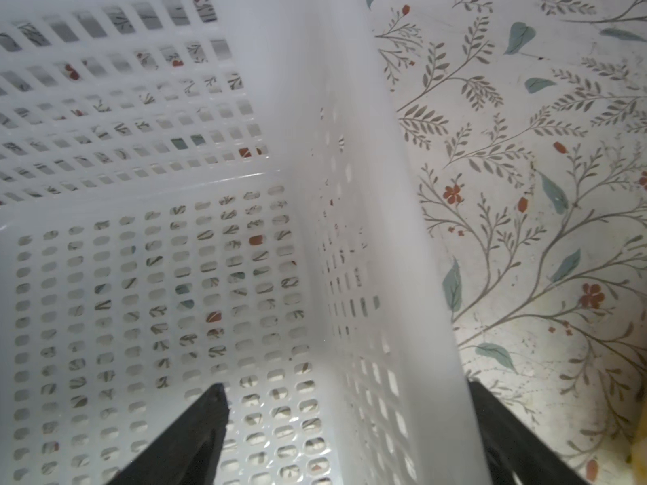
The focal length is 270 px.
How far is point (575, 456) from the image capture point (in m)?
0.147

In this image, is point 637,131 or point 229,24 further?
point 637,131

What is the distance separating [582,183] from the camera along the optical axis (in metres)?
0.174

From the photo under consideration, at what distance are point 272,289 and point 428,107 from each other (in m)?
0.161

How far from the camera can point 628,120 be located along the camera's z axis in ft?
0.587

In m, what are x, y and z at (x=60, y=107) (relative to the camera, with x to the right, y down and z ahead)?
(-0.117, -0.057, 0.131)

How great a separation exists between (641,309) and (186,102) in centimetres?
29.0

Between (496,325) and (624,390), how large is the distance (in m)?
0.083

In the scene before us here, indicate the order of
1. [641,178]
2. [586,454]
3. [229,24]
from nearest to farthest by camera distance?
[229,24] < [586,454] < [641,178]

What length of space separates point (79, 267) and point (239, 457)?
5.65 inches

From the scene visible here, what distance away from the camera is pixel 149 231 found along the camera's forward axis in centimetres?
18.1

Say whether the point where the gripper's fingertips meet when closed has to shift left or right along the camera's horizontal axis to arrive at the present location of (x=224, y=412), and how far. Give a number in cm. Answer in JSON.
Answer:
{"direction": "left", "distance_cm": 4.0}

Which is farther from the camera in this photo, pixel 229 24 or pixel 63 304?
pixel 63 304

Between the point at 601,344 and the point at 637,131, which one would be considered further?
the point at 637,131

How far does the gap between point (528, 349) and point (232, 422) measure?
0.182 meters

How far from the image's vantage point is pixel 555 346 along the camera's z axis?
15.8cm

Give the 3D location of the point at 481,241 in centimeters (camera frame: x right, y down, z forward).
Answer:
(10.4, -0.1, 17.1)

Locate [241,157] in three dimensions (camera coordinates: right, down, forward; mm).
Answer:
(-50, -50, 174)

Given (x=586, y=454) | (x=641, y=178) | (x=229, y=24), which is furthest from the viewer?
(x=641, y=178)

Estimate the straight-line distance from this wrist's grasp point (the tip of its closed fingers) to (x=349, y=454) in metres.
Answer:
0.080

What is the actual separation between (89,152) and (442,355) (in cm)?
18.9

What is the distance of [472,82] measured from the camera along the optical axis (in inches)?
7.54

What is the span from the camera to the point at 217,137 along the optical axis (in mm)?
160

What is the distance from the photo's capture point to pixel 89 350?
0.171m

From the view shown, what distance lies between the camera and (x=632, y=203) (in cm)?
16.9

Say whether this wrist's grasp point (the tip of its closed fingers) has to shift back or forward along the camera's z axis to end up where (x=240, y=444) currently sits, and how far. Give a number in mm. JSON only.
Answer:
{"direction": "forward", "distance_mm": 65}

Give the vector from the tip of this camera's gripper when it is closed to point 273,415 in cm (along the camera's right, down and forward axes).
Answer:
(-3.5, 4.3, 6.7)
